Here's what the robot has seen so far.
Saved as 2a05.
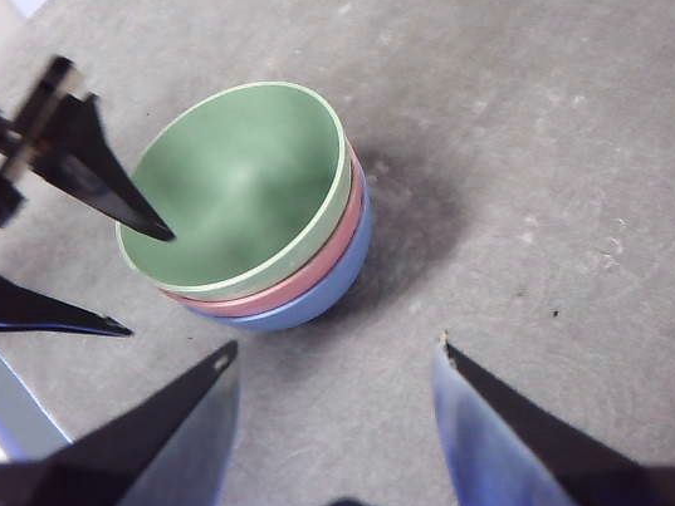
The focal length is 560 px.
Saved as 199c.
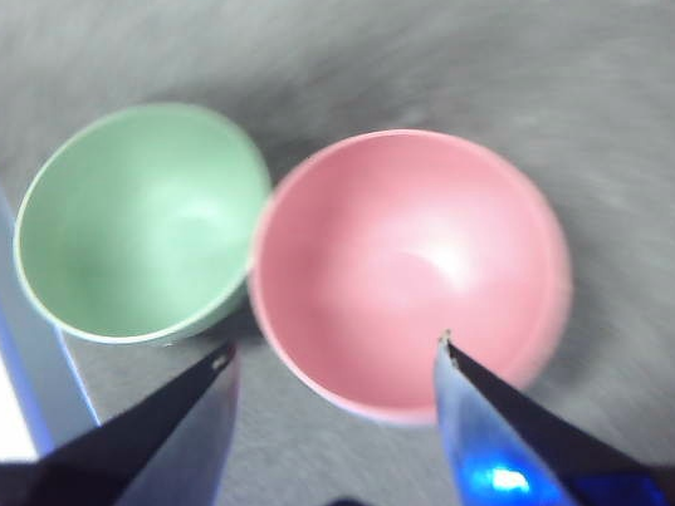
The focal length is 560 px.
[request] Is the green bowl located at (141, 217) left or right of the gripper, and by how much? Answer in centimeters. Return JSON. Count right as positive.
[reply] {"right_cm": -13.5}
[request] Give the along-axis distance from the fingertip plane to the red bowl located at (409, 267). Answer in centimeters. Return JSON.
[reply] {"value_cm": 20.3}
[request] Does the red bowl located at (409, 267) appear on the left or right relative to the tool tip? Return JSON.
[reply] {"value": "right"}
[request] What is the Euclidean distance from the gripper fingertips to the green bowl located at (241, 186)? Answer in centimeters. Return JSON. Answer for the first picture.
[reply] {"value_cm": 29.3}
